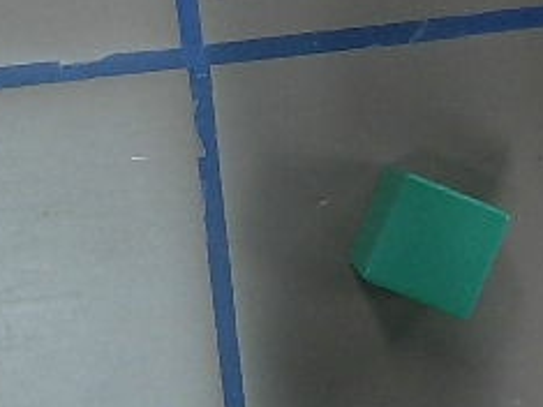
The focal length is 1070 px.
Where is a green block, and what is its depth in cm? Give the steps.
Pixel: (430, 241)
Opposite edges: (407, 297), (449, 189)
Apparent size = √((449 - 407)² + (297 - 189)²) = 116 px
Physical size ≈ 4.8 cm
Distance = focal length × physical size / apparent size = 1070 × 4.8 / 116 = 44.3 cm
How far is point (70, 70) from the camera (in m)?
0.492
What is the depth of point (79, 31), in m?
0.490
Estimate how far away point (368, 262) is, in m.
0.452
